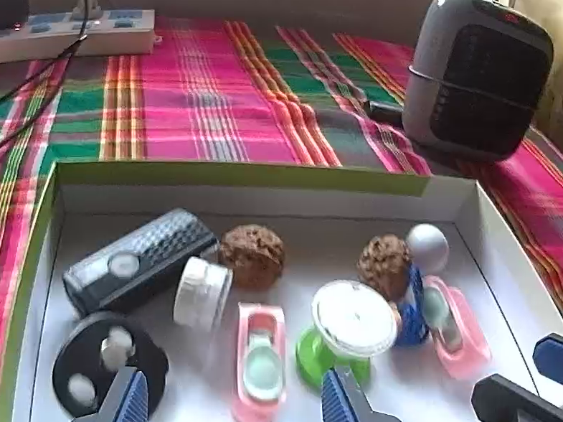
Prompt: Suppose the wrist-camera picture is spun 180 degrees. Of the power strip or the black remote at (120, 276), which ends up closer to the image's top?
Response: the black remote

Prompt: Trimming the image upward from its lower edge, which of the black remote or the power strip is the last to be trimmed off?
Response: the power strip

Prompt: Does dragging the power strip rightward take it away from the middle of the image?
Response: no

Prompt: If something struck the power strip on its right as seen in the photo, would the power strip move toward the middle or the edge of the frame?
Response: the edge

